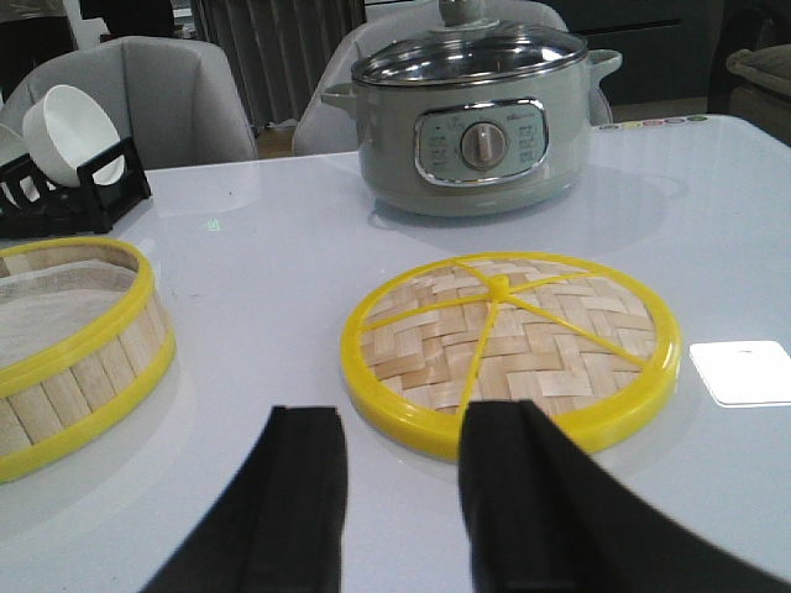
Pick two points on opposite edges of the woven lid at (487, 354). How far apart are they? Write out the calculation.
Physical span: about 20.8 cm
Opposite edges: (342, 362), (679, 344)
Span in the image = sqrt((679 - 342)^2 + (362 - 344)^2) = 337 px
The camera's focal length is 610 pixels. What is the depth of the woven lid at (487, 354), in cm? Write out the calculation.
Distance = focal length * physical span / span in the image = 610 * 20.8 / 337 = 37.6 cm
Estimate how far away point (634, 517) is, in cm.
7.4
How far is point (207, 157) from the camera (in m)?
0.974
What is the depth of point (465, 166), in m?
0.550
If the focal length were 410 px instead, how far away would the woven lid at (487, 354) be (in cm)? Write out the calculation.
Distance = focal length * physical span / span in the image = 410 * 20.8 / 337 = 25.3 cm
